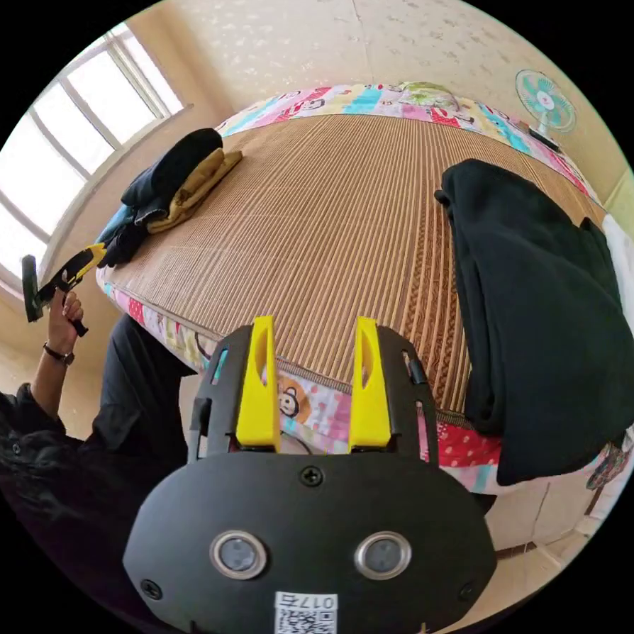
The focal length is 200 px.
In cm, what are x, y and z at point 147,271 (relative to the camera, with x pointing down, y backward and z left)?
(-12.9, -42.2, 46.6)

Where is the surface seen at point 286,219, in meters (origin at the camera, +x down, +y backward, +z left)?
(-0.187, -0.354, 0.057)

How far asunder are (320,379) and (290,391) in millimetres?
45

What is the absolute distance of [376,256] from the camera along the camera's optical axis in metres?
0.287

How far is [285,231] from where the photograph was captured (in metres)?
0.342

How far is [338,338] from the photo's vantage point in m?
0.255

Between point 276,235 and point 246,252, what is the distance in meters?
0.063

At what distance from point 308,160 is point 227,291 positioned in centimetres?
40.0

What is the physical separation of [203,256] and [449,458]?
21.38 inches

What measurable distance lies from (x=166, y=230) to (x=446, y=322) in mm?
738

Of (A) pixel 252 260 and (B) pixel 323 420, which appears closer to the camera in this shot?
(B) pixel 323 420

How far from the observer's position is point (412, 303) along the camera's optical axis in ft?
0.824

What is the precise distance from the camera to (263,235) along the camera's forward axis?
351 millimetres

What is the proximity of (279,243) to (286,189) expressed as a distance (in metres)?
0.170

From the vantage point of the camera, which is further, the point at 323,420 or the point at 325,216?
the point at 325,216

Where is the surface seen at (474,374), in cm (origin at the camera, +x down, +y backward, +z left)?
(6.8, -19.0, -19.0)

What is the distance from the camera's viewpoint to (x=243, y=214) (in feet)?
1.289

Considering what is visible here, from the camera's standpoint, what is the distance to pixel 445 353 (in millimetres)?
219

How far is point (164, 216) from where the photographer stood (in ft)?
1.412

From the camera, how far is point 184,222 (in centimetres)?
46.0
